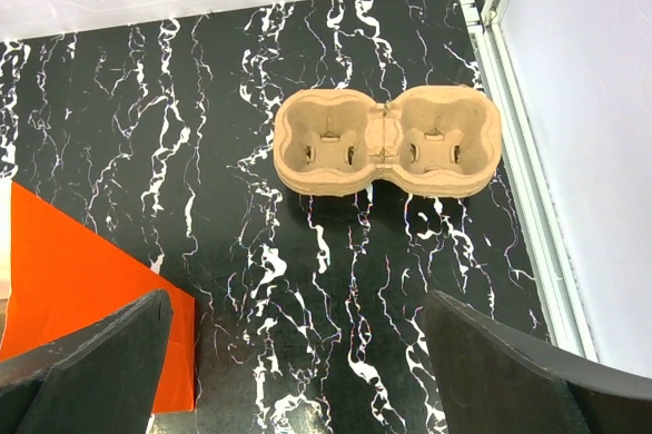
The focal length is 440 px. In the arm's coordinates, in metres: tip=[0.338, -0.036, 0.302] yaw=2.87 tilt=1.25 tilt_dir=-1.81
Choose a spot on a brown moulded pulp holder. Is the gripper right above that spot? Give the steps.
Brown moulded pulp holder: at (431, 141)
Where the gripper would land: (325, 374)
Gap right in the image ≈ 0.117 m
Gap up in the image ≈ 0.228 m
Image right, in the arm's axes = (cos(yaw), sin(yaw)) = (cos(2.87), sin(2.87)) = (-0.963, 0.268)
Image up, in the arm's axes = (-sin(yaw), cos(yaw)) = (-0.268, -0.963)
Move = gap right * image right + gap up * image up = 0.117 * (-0.963, 0.268) + 0.228 * (-0.268, -0.963) = (-0.174, -0.188) m
New position = tip + move = (0.338, -0.036) + (-0.174, -0.188) = (0.164, -0.224) m
Distance to move = sqrt((-0.174)^2 + (-0.188)^2) = 0.256 m
Lined up (within 0.02 m)? 0.256 >= 0.02, so no
